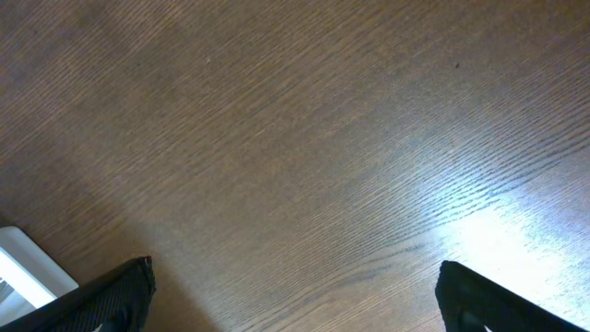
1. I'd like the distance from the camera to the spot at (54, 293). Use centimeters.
Approximately 23.4 centimeters
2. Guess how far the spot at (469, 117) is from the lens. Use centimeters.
Approximately 23.1 centimeters
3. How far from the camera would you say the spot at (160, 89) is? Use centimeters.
Approximately 22.9 centimeters
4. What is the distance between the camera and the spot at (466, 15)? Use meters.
Approximately 0.213 meters
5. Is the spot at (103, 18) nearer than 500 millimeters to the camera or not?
Yes
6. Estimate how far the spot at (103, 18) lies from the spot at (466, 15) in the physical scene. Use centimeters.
Approximately 26.3 centimeters
